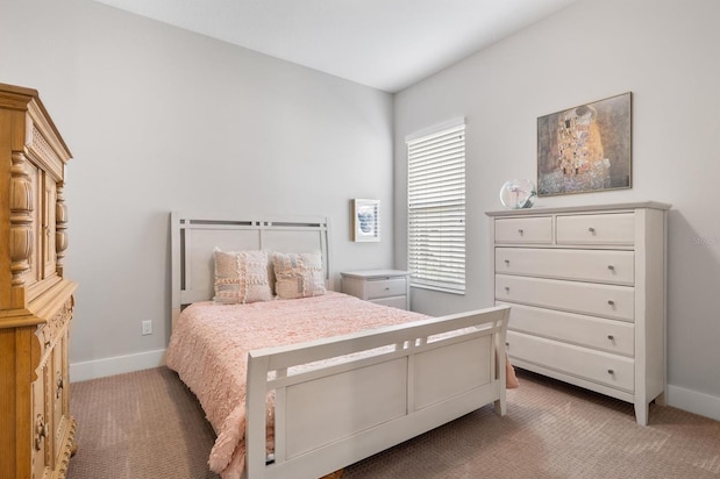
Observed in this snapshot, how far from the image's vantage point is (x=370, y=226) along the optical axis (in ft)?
14.2

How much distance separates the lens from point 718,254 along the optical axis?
7.24 ft

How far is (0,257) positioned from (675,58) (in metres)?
3.44

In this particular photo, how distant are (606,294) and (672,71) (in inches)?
58.5

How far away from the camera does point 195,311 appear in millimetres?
2813

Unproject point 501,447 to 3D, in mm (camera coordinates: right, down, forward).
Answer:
(724, 1059, 1898)

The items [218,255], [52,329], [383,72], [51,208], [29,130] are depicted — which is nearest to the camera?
[29,130]

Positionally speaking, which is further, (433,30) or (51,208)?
(433,30)

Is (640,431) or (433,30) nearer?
(640,431)

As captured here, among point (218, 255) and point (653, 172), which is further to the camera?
point (218, 255)

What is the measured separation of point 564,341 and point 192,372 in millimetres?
2388

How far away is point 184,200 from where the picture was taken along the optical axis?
3.22 metres

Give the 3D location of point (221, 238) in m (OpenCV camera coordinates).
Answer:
(-1.23, 0.00, 3.32)

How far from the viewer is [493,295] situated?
115 inches

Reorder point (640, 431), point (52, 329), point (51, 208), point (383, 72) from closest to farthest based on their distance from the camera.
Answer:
point (52, 329), point (51, 208), point (640, 431), point (383, 72)

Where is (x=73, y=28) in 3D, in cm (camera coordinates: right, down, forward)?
(-210, -155, 276)

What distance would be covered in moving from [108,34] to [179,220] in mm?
1504

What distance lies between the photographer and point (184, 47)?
320 centimetres

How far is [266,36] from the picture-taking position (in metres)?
3.30

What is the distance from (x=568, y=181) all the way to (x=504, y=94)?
101 centimetres

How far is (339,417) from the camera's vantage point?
5.08ft

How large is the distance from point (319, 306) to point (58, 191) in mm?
1788

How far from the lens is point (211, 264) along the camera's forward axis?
10.7ft
